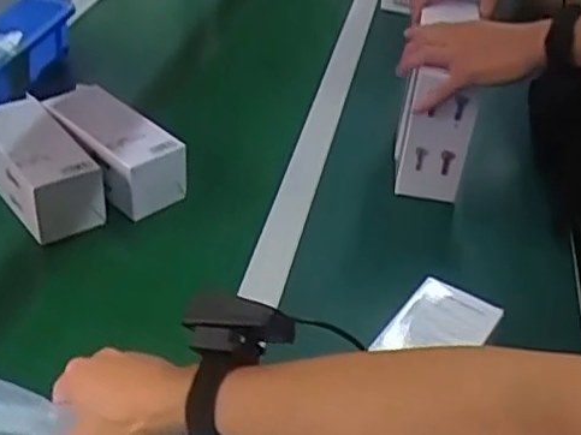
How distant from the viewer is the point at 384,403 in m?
0.387

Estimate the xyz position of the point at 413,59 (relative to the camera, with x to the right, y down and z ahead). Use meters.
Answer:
(0.126, -0.162, 0.774)

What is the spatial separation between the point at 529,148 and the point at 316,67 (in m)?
0.589

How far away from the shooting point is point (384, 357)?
0.408 meters

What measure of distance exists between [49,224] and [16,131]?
0.103m

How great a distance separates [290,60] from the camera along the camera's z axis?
1.415 m

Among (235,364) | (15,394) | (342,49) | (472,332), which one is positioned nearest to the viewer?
(235,364)

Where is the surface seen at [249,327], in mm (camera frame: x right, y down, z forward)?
(-24, 66, 454)

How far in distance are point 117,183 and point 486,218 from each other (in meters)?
0.423

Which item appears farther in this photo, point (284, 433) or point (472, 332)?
point (472, 332)

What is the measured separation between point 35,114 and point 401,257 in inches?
17.67

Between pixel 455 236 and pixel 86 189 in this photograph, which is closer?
pixel 86 189

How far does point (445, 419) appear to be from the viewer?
0.363 meters

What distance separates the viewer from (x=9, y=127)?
2.474 ft

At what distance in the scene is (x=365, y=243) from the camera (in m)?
0.926

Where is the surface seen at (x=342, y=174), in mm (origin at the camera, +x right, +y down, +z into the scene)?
(59, -48, 860)

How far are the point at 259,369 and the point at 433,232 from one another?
48.1cm

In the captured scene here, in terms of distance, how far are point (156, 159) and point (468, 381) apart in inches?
17.82

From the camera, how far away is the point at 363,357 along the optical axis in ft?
1.359

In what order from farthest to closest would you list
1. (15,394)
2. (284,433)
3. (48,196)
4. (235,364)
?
(48,196) > (15,394) > (235,364) > (284,433)

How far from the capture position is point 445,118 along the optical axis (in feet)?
2.546

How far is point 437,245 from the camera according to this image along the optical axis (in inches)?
35.63
